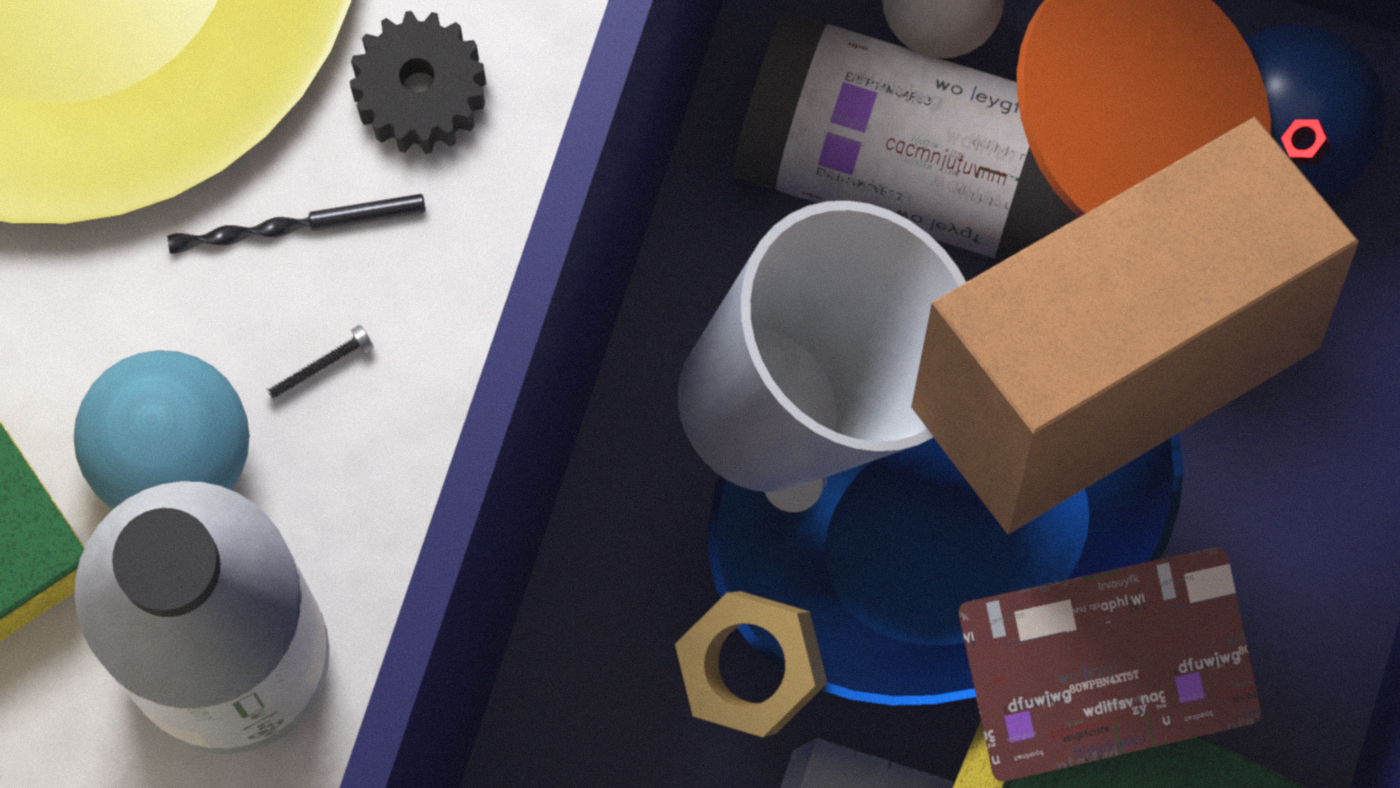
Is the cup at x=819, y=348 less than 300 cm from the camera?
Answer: yep
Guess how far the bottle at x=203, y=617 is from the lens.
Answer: The camera's distance to the bottle at x=203, y=617 comes out to 129 cm.
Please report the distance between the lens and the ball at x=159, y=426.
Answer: Seen from the camera, the ball at x=159, y=426 lies at a depth of 140 cm.
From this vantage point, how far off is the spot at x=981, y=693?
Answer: The camera sees the spot at x=981, y=693 at a depth of 130 cm.
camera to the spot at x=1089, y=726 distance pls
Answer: The image puts the spot at x=1089, y=726 at a depth of 131 cm.
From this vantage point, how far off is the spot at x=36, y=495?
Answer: The range from the camera to the spot at x=36, y=495 is 142 cm.
